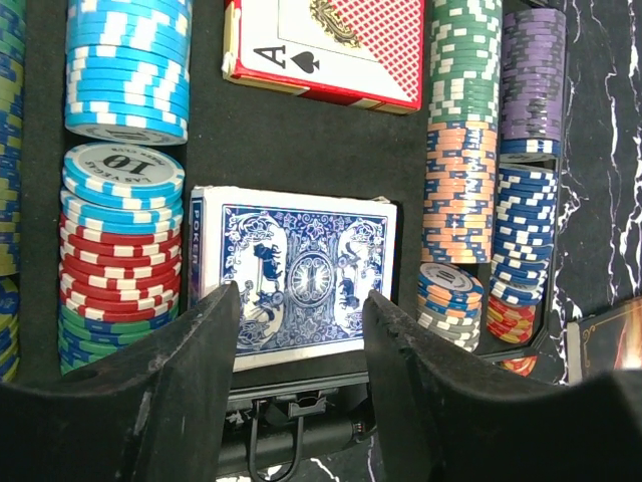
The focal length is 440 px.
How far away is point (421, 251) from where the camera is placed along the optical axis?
21.4 cm

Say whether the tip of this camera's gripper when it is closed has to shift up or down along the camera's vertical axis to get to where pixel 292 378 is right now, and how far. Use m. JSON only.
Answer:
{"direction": "down", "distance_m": 0.040}

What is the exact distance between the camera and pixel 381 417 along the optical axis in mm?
110

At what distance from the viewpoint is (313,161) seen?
0.600 feet

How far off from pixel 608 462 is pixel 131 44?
0.488 ft

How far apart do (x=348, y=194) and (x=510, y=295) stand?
0.114 m

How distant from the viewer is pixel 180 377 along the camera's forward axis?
80 millimetres

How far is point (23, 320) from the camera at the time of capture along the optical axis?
13.6cm

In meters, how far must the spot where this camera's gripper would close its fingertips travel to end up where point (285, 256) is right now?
0.024

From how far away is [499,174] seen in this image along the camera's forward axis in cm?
23.9

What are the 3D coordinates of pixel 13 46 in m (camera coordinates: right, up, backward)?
(-0.093, 0.058, -0.126)

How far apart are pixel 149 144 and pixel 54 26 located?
0.150 ft

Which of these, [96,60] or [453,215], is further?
[453,215]

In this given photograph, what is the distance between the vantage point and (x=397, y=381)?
91 mm

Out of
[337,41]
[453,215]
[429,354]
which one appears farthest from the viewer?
[453,215]

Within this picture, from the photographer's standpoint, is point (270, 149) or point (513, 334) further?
point (513, 334)

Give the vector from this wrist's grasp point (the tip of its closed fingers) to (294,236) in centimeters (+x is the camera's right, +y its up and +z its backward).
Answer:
(-0.2, 2.1, -2.1)

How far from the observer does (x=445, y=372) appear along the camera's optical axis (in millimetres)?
78

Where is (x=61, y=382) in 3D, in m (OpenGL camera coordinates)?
(-0.044, -0.024, -0.071)

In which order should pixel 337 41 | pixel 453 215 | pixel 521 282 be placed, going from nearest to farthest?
1. pixel 337 41
2. pixel 453 215
3. pixel 521 282

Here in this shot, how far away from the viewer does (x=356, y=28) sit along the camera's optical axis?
0.181 meters

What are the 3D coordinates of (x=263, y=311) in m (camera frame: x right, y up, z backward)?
(-0.022, -0.027, -0.163)

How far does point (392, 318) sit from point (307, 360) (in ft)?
0.281

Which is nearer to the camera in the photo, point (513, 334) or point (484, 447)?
point (484, 447)

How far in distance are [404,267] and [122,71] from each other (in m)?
0.144

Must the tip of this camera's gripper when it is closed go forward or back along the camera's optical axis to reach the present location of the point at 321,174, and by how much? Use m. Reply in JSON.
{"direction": "forward", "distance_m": 0.037}

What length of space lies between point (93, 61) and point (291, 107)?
0.244 ft
